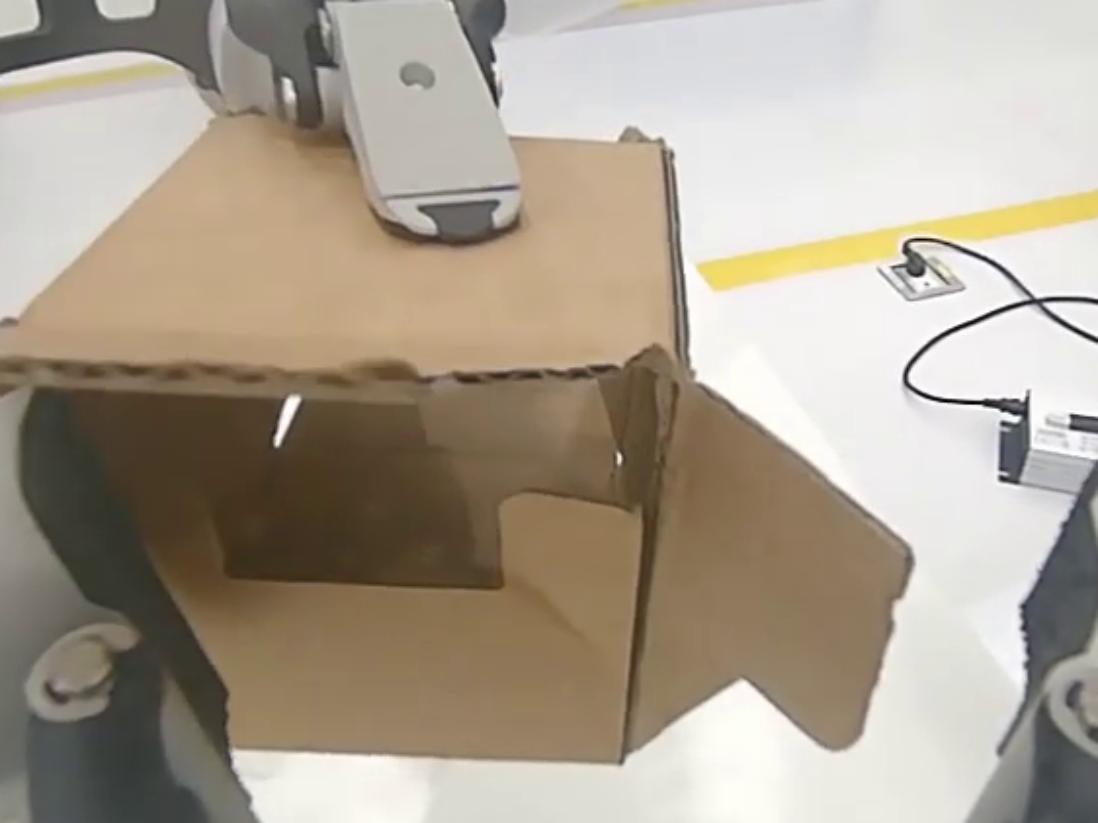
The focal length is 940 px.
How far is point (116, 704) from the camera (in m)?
0.08
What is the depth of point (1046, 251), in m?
1.77
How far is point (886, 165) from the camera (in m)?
2.08
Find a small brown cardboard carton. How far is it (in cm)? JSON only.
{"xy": [254, 380], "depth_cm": 9.7}
